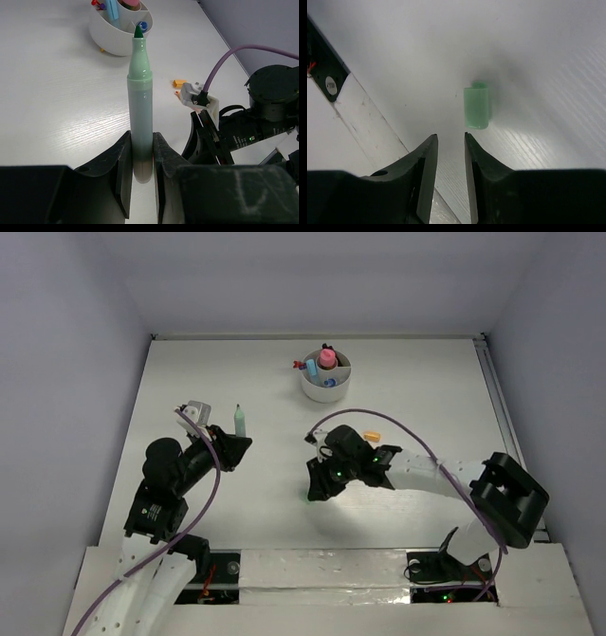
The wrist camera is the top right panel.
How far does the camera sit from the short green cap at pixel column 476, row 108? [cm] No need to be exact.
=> 17 cm.
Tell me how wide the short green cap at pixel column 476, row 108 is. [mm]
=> 25 mm.
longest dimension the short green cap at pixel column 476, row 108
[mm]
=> 46 mm.
